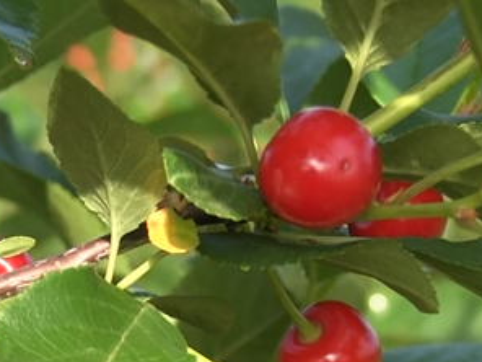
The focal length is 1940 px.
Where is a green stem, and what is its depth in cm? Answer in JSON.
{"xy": [420, 93], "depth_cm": 28.7}
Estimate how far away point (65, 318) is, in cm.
25.4
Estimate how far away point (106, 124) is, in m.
0.275
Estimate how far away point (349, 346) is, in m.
0.294
